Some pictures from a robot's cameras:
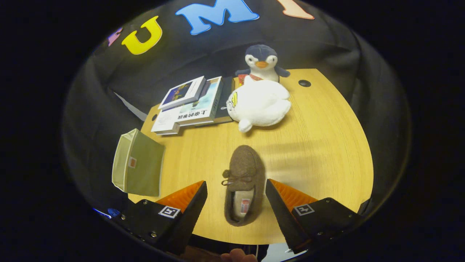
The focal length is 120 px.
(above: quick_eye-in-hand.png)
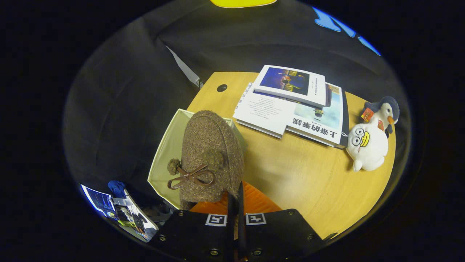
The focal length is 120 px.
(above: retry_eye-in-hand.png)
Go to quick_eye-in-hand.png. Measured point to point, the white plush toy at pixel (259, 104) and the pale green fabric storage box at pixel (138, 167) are 18.1 in apart.
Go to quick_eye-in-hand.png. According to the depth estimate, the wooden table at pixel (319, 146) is 10.7 in from the camera.
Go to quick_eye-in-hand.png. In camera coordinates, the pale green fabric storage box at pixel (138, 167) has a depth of 11.8 in.
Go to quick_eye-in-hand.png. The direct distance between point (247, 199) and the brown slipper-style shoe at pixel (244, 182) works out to 2.2 in.
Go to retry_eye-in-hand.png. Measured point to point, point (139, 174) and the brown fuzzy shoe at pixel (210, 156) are 41.3 in apart.
